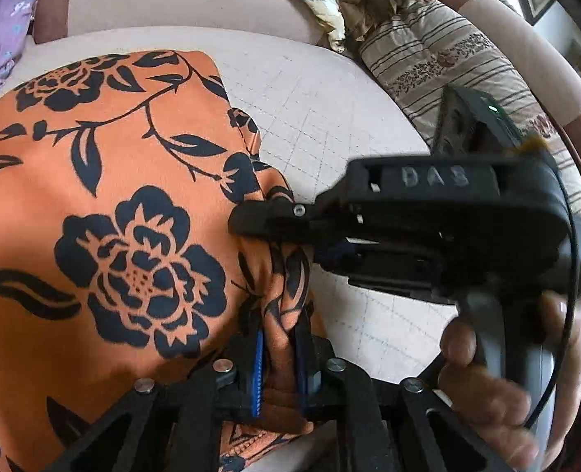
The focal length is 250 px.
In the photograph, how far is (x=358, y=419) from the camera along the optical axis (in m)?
0.056

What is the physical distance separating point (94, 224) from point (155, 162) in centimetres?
4.7

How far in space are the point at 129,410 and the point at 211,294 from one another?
0.249ft

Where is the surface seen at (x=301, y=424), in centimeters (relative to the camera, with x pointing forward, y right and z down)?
(9.5, 0.6, 8.8)

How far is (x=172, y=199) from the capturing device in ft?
0.405

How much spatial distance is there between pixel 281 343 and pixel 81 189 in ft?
0.414

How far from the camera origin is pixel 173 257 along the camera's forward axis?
121mm

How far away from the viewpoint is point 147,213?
11.5 cm

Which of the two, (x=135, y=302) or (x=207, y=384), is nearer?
(x=207, y=384)

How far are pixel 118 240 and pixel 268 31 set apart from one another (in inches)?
23.53

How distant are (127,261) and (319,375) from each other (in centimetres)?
10.2

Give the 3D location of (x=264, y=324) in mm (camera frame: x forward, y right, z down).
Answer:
(115, -12, 42)

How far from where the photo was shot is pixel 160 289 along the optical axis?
113 millimetres

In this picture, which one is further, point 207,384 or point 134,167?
point 134,167

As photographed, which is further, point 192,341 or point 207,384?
point 192,341

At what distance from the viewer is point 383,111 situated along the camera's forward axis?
1.645 feet

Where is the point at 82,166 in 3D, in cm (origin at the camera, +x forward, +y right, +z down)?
(9.6, -10.7, -3.8)

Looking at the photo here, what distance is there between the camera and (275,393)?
10.1 cm

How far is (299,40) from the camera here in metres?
0.503

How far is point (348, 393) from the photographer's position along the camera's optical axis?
7.0 centimetres

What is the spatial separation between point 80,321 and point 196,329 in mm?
61
